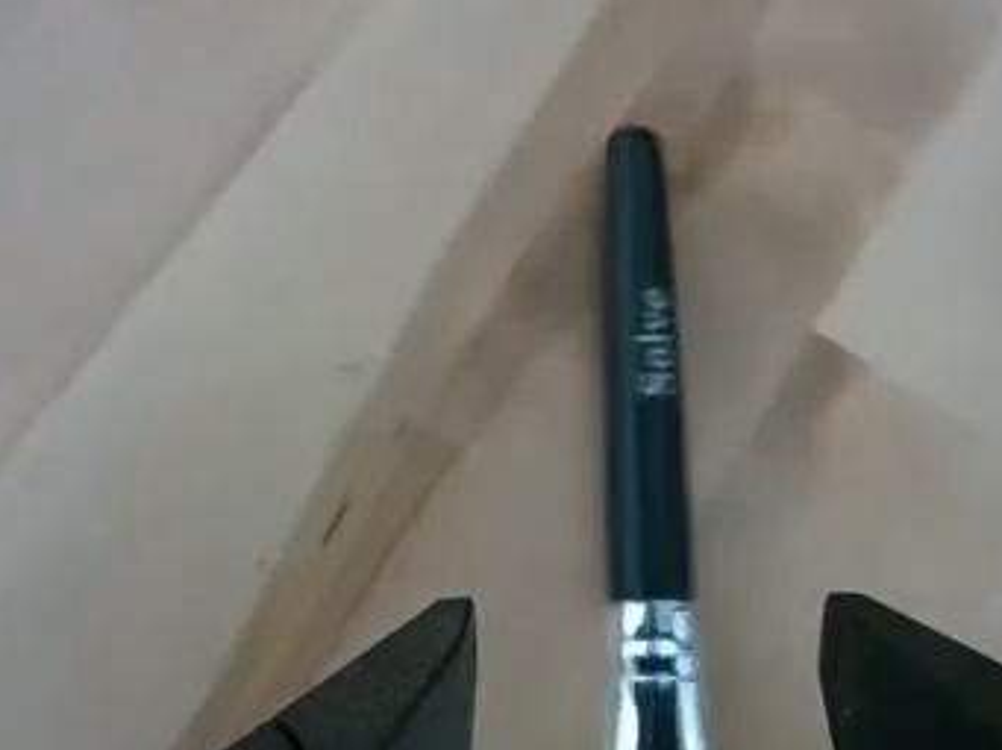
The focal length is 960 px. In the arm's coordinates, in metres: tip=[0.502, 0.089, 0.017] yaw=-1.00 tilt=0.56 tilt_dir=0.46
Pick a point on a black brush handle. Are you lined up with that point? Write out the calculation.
Black brush handle: at (647, 463)
Where the gripper would land: (631, 640)
Offset right in the image ≈ 0.003 m
Offset up in the image ≈ 0.024 m
Image right, in the arm's axes = (cos(yaw), sin(yaw)) = (cos(-1.00), sin(-1.00)) = (0.540, -0.841)
Image up, in the arm's axes = (-sin(yaw), cos(yaw)) = (0.841, 0.540)
Move = offset right * image right + offset up * image up = 0.003 * (0.540, -0.841) + 0.024 * (0.841, 0.540) = (0.022, 0.010) m
Target = tip + move = (0.502, 0.089) + (0.022, 0.010) = (0.524, 0.099) m
Length of the move = sqrt(0.022^2 + 0.010^2) = 0.024 m
Lined up (within 0.02 m)? 0.024 >= 0.02, so no
